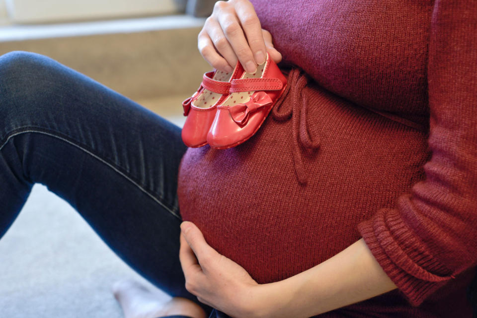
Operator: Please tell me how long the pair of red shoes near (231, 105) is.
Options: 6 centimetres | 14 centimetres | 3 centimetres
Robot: 14 centimetres
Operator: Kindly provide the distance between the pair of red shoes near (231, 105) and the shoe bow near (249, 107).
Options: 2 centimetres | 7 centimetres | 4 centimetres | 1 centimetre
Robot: 4 centimetres
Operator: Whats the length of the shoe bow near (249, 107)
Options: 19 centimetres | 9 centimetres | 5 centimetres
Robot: 5 centimetres
